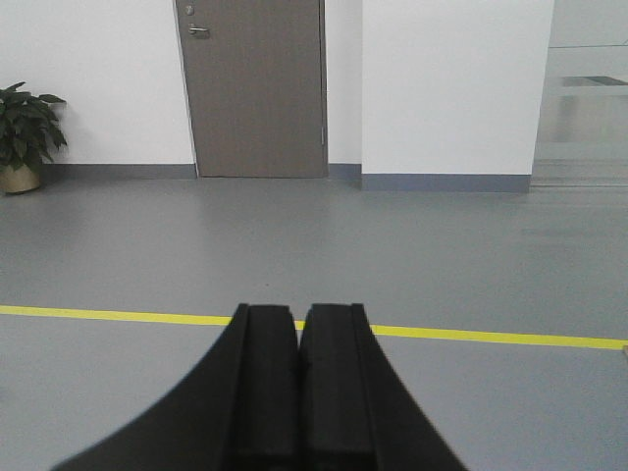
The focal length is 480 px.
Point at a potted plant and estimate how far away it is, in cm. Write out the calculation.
Position in the image: (25, 137)
Endpoints: (33, 96), (33, 188)
Size in the image = 188 − 96 = 92 px
Actual size ≈ 59.7 cm
Distance = focal length × actual size / size in the image = 480 × 59.7 / 92 = 311.5 cm
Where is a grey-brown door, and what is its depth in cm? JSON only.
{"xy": [255, 88], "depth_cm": 307.4}
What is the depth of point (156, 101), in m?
3.21
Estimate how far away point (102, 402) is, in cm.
138.1
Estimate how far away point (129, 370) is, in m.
1.50
